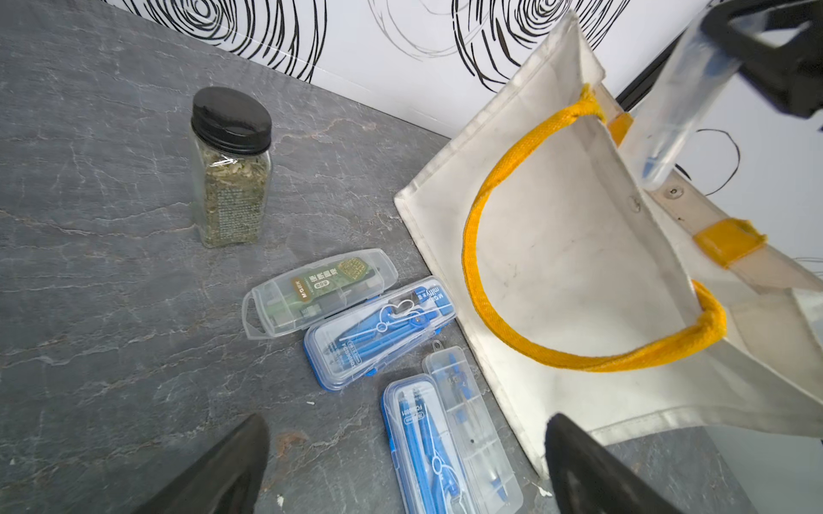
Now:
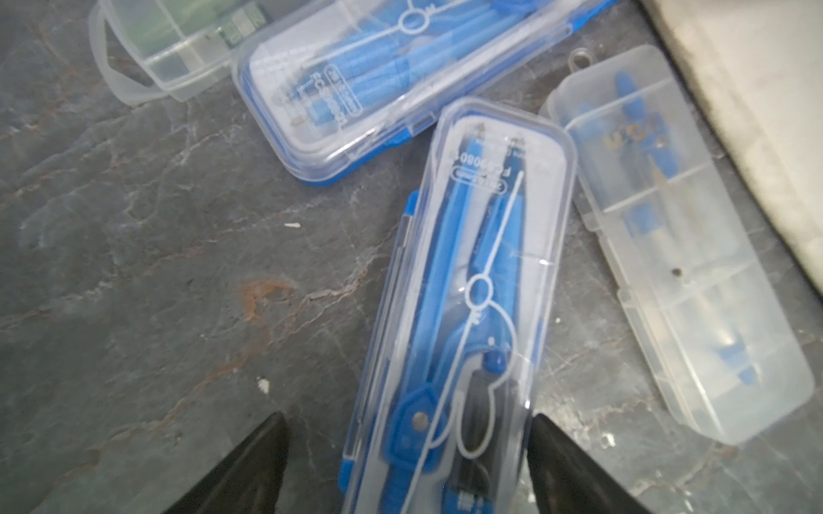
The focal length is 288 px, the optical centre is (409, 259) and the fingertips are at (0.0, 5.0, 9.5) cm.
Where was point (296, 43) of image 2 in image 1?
[335, 327]
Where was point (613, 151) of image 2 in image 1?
[448, 386]
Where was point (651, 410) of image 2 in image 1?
out of view
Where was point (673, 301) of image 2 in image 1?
[472, 454]
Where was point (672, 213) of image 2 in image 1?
[470, 414]
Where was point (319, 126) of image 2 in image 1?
[342, 365]
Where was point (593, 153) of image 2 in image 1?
[442, 385]
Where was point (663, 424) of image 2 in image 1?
out of view
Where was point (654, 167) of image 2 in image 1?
[462, 394]
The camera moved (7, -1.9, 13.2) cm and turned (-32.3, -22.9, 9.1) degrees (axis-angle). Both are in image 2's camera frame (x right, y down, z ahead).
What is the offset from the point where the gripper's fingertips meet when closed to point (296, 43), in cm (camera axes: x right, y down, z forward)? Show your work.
In image 1: (335, 327)
Lens distortion: small
Corrected for the turn = (335, 327) rotated by (32.3, 22.9, -9.1) degrees = (453, 160)
Shift in x = 453 − 296 = 157 px
Pixels from centre = 453 − 409 = 44 px
Depth = (focal length × move right − pixels from centre × move ahead) / shift = (288 × 7 − 44 × 13.2) / 157 = (2016 − 580.8) / 157 = 1435.2 / 157 = 9.1 cm
Right of the camera ≈ -3.6 cm
Down from the camera ≈ -6.5 cm
Offset = (right, down, depth) − fingertips = (-3.6, -6.5, 9.1) − (0.0, 5.0, 9.5) = (-3.6, -11.5, -0.4) cm
Between the fingers? no
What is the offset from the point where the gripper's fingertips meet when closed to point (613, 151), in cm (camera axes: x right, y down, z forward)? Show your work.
In image 1: (448, 386)
Lens distortion: small, but non-square pixels can throw off triangulation
Estimated depth ≈ 10.0 cm
Right of the camera ≈ 7.1 cm
Down from the camera ≈ -3.5 cm
Offset = (right, down, depth) − fingertips = (7.1, -3.5, 10.0) − (0.0, 5.0, 9.5) = (7.1, -8.5, 0.5) cm
Between the fingers? no
